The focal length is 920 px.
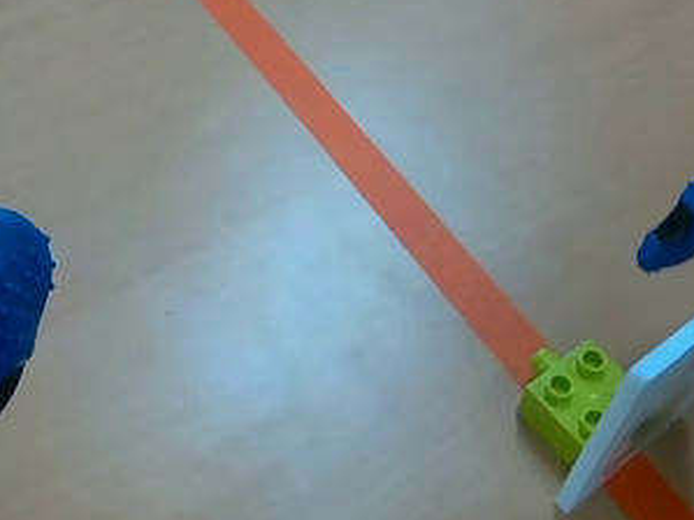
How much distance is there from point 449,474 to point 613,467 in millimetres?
54

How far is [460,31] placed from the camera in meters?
0.42

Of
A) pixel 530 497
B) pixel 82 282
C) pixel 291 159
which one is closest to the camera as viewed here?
pixel 530 497

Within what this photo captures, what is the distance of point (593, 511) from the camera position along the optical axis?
0.31m

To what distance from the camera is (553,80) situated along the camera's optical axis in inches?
15.91

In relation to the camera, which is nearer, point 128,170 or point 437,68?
point 128,170

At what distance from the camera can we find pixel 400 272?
1.141ft

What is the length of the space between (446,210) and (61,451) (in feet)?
0.55

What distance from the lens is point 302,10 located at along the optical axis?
1.362 ft

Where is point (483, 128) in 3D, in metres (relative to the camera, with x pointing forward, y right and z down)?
(0.387, 0.058, -0.056)

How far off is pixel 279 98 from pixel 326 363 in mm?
124

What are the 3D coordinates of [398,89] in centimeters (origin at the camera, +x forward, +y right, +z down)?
(39.4, 2.2, -7.4)

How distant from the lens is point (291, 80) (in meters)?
0.39

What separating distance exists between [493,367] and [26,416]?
0.16 m

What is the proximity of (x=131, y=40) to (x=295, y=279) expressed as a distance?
0.463ft

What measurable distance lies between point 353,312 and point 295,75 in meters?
0.12

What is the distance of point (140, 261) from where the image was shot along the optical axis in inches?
13.50

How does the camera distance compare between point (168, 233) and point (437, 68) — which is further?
point (437, 68)

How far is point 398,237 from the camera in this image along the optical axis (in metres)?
0.35

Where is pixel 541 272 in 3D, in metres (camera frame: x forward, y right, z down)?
(0.352, 0.075, 0.005)

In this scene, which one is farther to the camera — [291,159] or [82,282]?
[291,159]

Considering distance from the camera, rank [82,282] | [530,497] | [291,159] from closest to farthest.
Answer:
[530,497] < [82,282] < [291,159]

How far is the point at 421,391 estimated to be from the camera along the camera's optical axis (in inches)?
12.74
